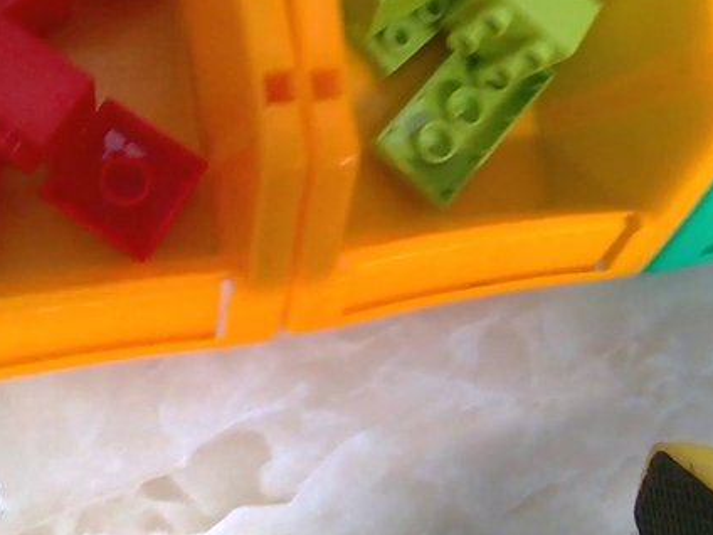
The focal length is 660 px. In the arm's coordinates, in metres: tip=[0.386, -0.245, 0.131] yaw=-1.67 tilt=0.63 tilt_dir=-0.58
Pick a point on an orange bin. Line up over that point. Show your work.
Orange bin: at (644, 116)
Where the gripper would land: (191, 378)
Error right in the image ≈ 0.122 m
Error up in the image ≈ 0.077 m
Image right, in the arm's axes = (cos(yaw), sin(yaw)) = (cos(-1.67), sin(-1.67)) = (-0.099, -0.995)
Image up, in the arm's axes = (-sin(yaw), cos(yaw)) = (0.995, -0.099)
Move = error right · image right + error up · image up = 0.122 · (-0.099, -0.995) + 0.077 · (0.995, -0.099) = (0.065, -0.129) m
Target = tip + move = (0.386, -0.245) + (0.065, -0.129) = (0.451, -0.374) m
Distance to move = √(0.065² + (-0.129)²) = 0.144 m
Lined up before moving (within 0.02 m)? 0.144 ≥ 0.02, so no
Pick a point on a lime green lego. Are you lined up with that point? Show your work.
Lime green lego: at (461, 115)
Where the gripper would land: (191, 378)
Error right in the image ≈ 0.084 m
Error up in the image ≈ 0.085 m
Image right, in the arm's axes = (cos(yaw), sin(yaw)) = (cos(-1.67), sin(-1.67)) = (-0.099, -0.995)
Image up, in the arm's axes = (-sin(yaw), cos(yaw)) = (0.995, -0.099)
Move = error right · image right + error up · image up = 0.084 · (-0.099, -0.995) + 0.085 · (0.995, -0.099) = (0.076, -0.092) m
Target = tip + move = (0.386, -0.245) + (0.076, -0.092) = (0.462, -0.337) m
Distance to move = √(0.076² + (-0.092)²) = 0.119 m
Lined up (within 0.02 m)? 0.119 ≥ 0.02, so no
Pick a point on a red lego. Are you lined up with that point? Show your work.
Red lego: at (121, 179)
Where the gripper would land: (191, 378)
Error right in the image ≈ -0.024 m
Error up in the image ≈ 0.056 m
Image right, in the arm's axes = (cos(yaw), sin(yaw)) = (cos(-1.67), sin(-1.67)) = (-0.099, -0.995)
Image up, in the arm's axes = (-sin(yaw), cos(yaw)) = (0.995, -0.099)
Move = error right · image right + error up · image up = -0.024 · (-0.099, -0.995) + 0.056 · (0.995, -0.099) = (0.058, 0.018) m
Target = tip + move = (0.386, -0.245) + (0.058, 0.018) = (0.444, -0.227) m
Distance to move = √(0.058² + 0.018²) = 0.061 m
Lined up (within 0.02 m)? 0.061 ≥ 0.02, so no
